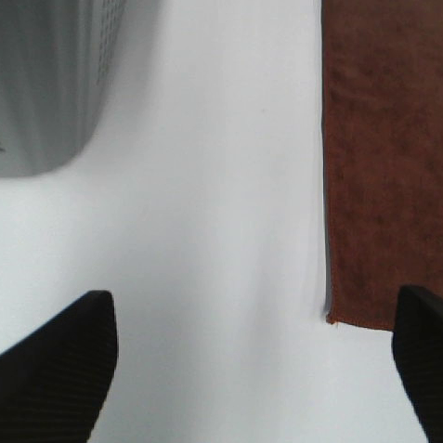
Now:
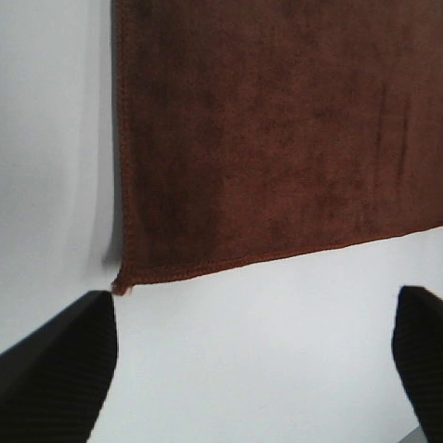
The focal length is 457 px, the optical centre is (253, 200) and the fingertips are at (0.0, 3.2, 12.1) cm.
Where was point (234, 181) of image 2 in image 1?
[403, 271]
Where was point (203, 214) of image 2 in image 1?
[382, 290]
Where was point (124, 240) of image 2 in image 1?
[332, 297]
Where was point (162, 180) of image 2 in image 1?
[353, 265]
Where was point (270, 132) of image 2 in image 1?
[427, 241]
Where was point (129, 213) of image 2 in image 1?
[334, 283]
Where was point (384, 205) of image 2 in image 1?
out of view
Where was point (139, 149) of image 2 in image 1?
[339, 246]
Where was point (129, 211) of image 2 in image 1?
[334, 282]
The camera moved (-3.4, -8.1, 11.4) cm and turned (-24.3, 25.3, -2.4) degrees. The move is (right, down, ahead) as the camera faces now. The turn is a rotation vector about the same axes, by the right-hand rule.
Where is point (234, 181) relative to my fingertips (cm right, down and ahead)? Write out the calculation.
Same point in image 1: (403, 271)
Lens distortion: small
With the camera's turn undone = (403, 271) rotated by (24.3, -25.3, 2.4) degrees = (195, 73)
Disparity in y = 73 - 181 = -108 px
Pixels from centre = 73 - 200 = -127 px
Depth = (focal length * move down - pixels from centre * move ahead) / disparity = (457 * (-8.1) - (-127) * 11.4) / (-108) = (-3701.7 - (-1447.8)) / (-108) = -2253.9 / (-108) = 20.9 cm
Right of the camera = (x - centre x) * depth / focal length = (234 - 253) * 20.9 / 457 = -0.9 cm
Down from the camera = (y - centre y) * depth / focal length = (181 - 200) * 20.9 / 457 = -0.9 cm
From the fingertips = (right, down, depth) - fingertips = (-0.9, -0.9, 20.9) - (0.0, 3.2, 12.1) = (-0.9, -4.1, 8.8) cm
If I closed now, would that point be between the fingertips? no
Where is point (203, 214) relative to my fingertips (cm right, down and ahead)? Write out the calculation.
Same point in image 1: (382, 290)
Lens distortion: small
With the camera's turn undone = (382, 290) rotated by (24.3, -25.3, 2.4) degrees = (174, 91)
Disparity in y = 91 - 214 = -123 px
Pixels from centre = 91 - 200 = -109 px
Depth = (focal length * move down - pixels from centre * move ahead) / disparity = (457 * (-8.1) - (-109) * 11.4) / (-123) = (-3701.7 - (-1242.6)) / (-123) = -2459.1 / (-123) = 20.0 cm
Right of the camera = (x - centre x) * depth / focal length = (203 - 253) * 20.0 / 457 = -2.2 cm
Down from the camera = (y - centre y) * depth / focal length = (214 - 200) * 20.0 / 457 = 0.6 cm
From the fingertips = (right, down, depth) - fingertips = (-2.2, 0.6, 20.0) - (0.0, 3.2, 12.1) = (-2.2, -2.6, 7.9) cm
If I closed now, would that point be between the fingertips? no
